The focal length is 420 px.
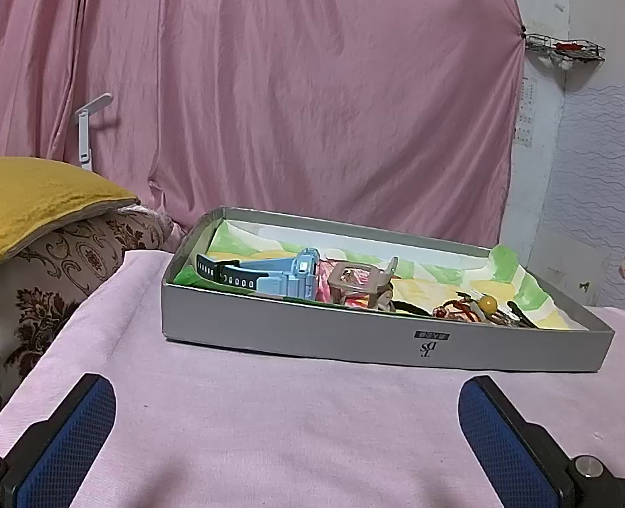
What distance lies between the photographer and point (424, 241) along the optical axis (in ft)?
1.644

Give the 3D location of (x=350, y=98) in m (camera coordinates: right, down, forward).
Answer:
(0.136, -0.535, 1.354)

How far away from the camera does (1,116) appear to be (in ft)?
3.969

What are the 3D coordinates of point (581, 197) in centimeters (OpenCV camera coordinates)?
(100.7, -21.3, 129.8)

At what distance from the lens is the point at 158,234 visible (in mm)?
1053

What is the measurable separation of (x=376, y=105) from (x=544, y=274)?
92.9cm

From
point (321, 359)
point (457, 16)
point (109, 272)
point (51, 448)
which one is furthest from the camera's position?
point (457, 16)

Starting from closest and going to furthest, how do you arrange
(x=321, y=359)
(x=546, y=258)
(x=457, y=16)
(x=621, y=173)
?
(x=321, y=359), (x=621, y=173), (x=457, y=16), (x=546, y=258)

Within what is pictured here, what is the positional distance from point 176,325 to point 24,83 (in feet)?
4.970

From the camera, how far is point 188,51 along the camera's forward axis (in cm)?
125.3

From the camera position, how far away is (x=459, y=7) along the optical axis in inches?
47.86

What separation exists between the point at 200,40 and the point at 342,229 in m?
1.120

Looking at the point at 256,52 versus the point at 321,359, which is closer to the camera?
the point at 321,359

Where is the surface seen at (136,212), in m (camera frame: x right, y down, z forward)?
(-0.447, -0.108, 0.987)

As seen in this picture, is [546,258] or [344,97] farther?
[546,258]

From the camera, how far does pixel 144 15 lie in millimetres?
1194

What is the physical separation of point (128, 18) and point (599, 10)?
1.771 m

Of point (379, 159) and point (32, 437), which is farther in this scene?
point (379, 159)

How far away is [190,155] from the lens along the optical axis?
1.362 m

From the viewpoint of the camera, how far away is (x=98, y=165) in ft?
4.386

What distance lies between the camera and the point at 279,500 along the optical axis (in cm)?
14.1

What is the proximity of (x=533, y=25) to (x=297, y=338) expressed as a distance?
5.494ft

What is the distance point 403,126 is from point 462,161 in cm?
25.8
